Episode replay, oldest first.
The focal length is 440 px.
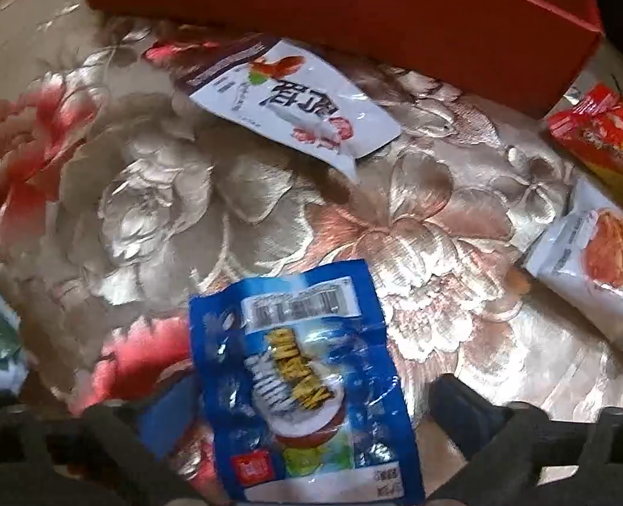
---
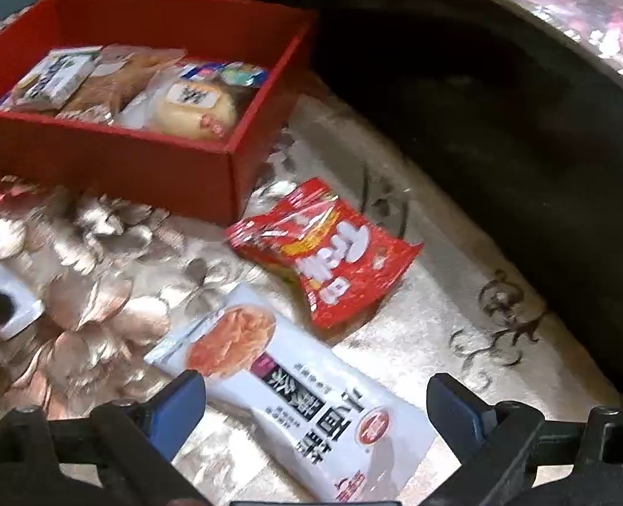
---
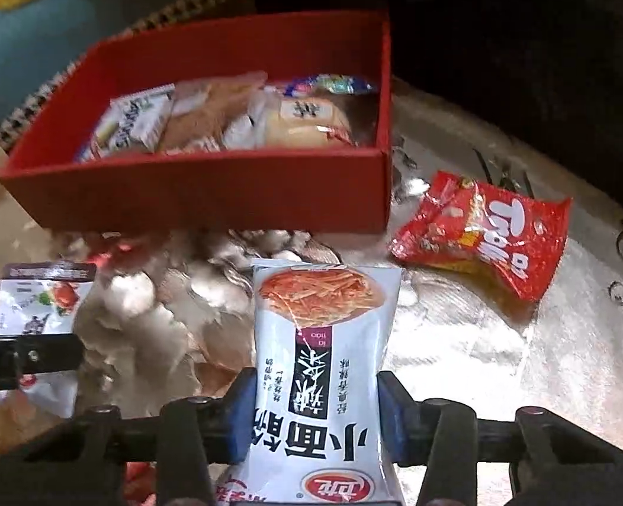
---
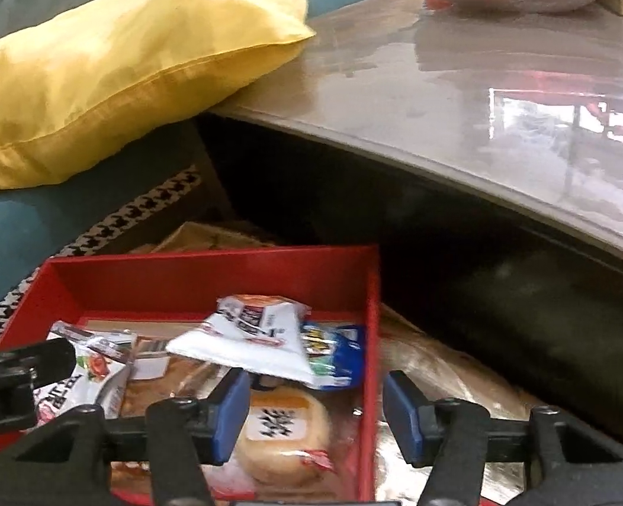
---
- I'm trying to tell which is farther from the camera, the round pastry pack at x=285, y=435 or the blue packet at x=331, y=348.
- the blue packet
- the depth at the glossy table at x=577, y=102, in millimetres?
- 215 mm
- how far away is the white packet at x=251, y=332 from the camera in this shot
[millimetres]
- 247 mm
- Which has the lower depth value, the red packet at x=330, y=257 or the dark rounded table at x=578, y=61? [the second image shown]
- the dark rounded table
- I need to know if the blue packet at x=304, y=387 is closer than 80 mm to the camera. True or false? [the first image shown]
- false
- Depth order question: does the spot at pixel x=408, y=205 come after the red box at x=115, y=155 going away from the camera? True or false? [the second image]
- true
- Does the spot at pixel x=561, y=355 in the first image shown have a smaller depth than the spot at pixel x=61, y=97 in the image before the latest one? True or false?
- true
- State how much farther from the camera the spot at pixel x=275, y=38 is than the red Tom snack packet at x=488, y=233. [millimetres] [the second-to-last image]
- 115 mm
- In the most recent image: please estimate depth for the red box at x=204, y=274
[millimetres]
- 328 mm
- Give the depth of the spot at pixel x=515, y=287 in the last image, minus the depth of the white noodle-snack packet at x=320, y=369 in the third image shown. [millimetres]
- 72 mm
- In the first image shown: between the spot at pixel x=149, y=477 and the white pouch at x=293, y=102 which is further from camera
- the white pouch at x=293, y=102
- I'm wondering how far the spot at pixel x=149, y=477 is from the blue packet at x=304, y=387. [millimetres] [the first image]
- 80 mm
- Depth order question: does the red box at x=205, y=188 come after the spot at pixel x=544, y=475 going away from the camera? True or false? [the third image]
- true
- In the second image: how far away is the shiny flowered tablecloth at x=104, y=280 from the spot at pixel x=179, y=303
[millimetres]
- 53 mm
